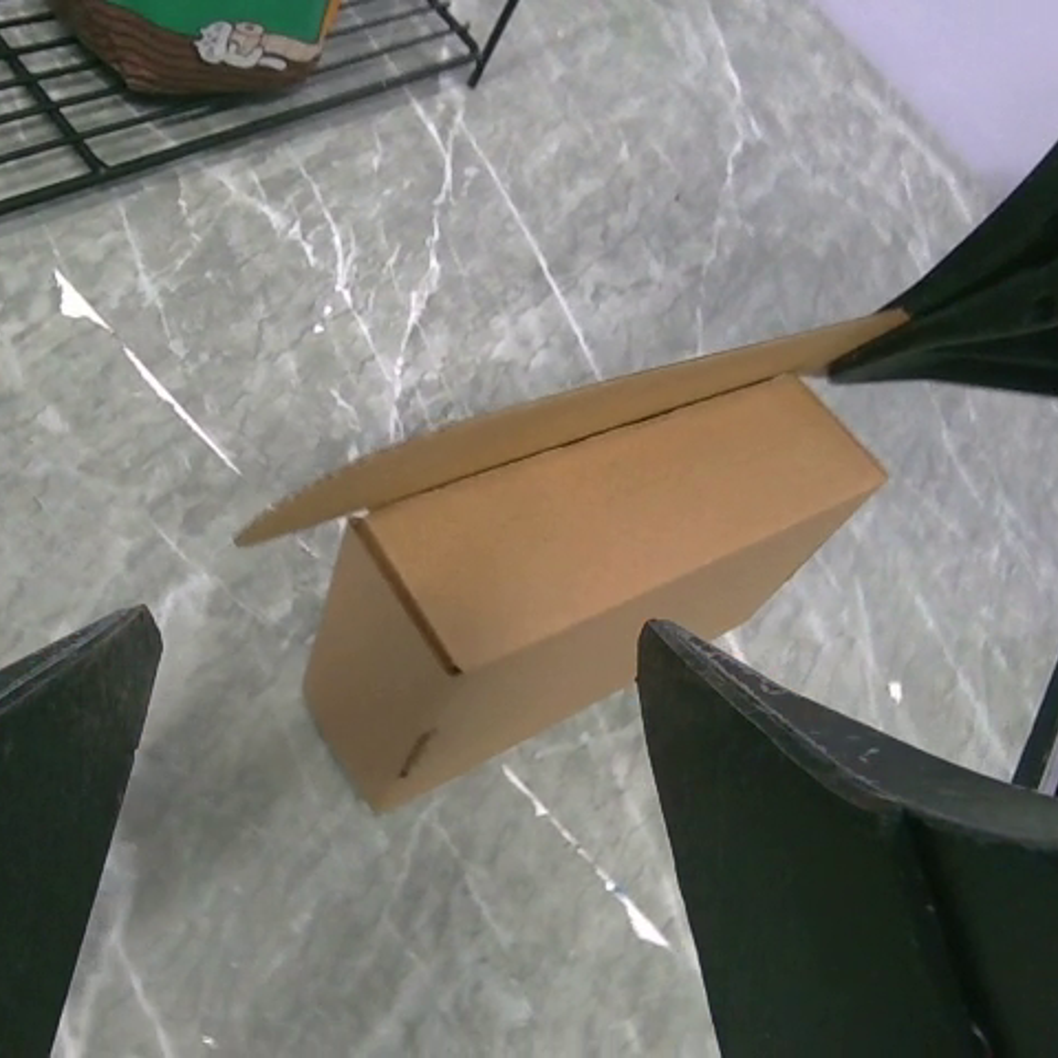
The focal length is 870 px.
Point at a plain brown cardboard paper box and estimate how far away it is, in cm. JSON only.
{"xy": [490, 596], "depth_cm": 21.4}
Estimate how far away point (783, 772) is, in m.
0.089
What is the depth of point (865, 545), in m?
0.422
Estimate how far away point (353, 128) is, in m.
0.394
